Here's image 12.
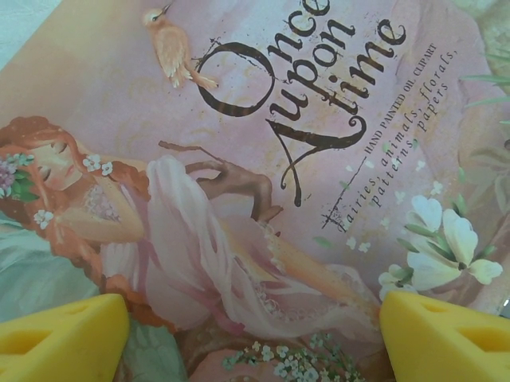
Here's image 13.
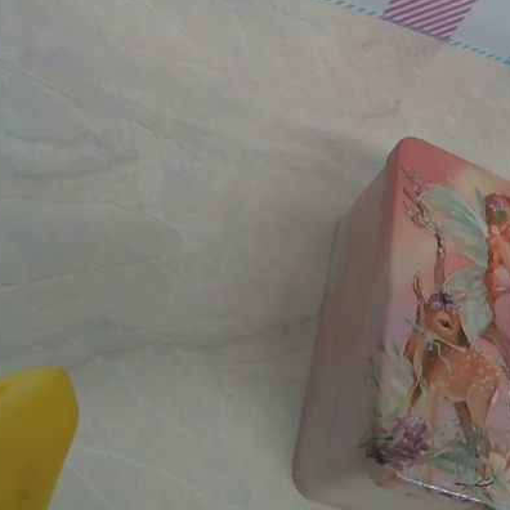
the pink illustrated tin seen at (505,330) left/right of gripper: Right
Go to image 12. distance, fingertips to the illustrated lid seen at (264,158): 5 centimeters
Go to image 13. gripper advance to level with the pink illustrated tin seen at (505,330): 12 centimeters
